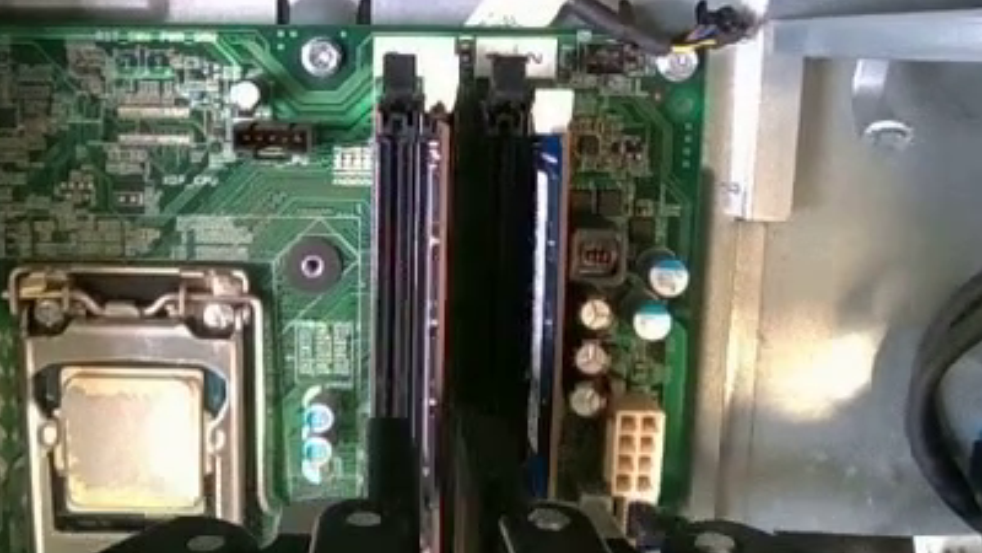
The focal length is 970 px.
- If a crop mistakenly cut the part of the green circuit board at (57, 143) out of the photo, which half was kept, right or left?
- Right.
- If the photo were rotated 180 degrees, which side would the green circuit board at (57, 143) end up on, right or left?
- Right.
